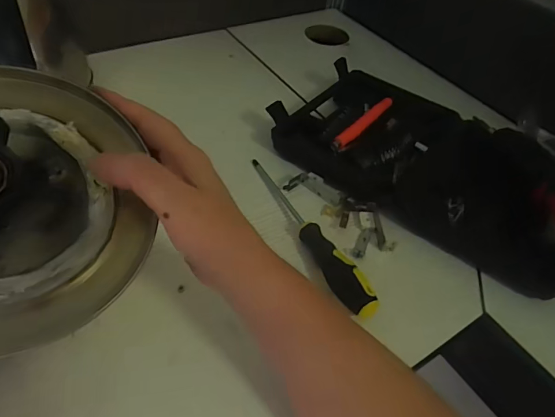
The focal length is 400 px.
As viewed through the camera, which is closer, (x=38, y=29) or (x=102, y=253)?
(x=102, y=253)

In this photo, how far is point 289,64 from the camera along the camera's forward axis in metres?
0.648

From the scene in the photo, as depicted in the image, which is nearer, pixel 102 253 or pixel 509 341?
pixel 102 253

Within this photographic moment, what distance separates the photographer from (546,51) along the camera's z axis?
2.145ft

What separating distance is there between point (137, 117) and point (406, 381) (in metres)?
0.243

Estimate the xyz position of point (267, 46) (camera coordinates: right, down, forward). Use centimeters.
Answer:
(-1.6, -27.5, 68.5)

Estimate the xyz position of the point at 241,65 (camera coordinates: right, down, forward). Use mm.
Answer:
(-56, -224, 634)

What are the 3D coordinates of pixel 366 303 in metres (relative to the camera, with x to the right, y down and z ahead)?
(0.075, 0.080, 0.341)

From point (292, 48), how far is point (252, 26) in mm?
95

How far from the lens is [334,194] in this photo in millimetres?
452

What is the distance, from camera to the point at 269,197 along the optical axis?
44.9 centimetres

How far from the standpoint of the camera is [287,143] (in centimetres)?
48.1

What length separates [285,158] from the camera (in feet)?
1.594

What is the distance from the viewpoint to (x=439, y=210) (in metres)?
0.444

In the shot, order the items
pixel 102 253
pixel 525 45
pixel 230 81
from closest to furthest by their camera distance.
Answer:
pixel 102 253, pixel 230 81, pixel 525 45

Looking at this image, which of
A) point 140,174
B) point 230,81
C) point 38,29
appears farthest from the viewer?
point 230,81

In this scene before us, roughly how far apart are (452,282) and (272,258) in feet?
0.766

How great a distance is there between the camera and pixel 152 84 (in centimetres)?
57.9

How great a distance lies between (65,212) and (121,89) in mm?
392

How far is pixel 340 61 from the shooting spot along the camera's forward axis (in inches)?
22.68

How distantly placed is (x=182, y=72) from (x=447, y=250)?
44.9cm

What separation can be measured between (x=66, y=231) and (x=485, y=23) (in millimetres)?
854

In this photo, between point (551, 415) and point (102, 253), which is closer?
point (102, 253)
